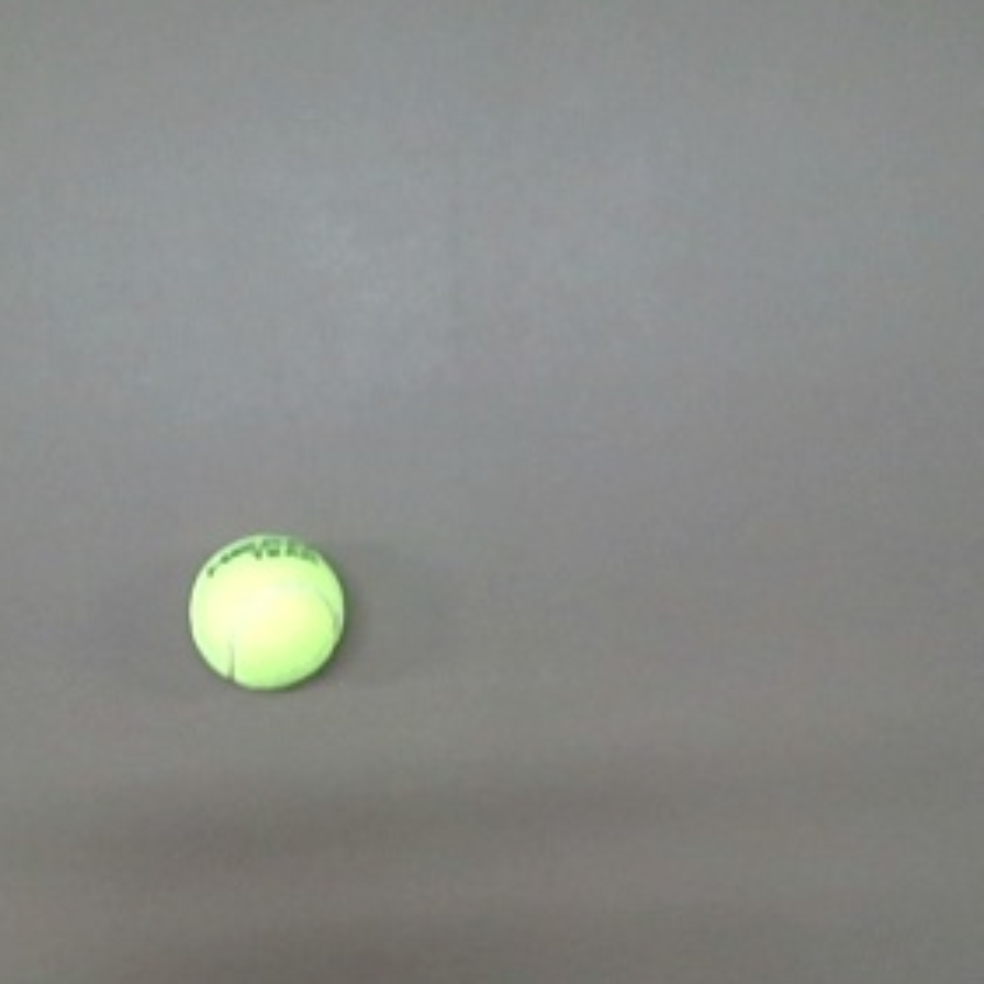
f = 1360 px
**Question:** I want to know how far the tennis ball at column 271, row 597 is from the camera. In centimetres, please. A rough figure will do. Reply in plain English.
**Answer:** The tennis ball at column 271, row 597 is at a depth of 57 centimetres.

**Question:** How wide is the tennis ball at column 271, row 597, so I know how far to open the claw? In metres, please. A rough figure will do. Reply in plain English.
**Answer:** The estimated width of the tennis ball at column 271, row 597 is 0.07 metres.

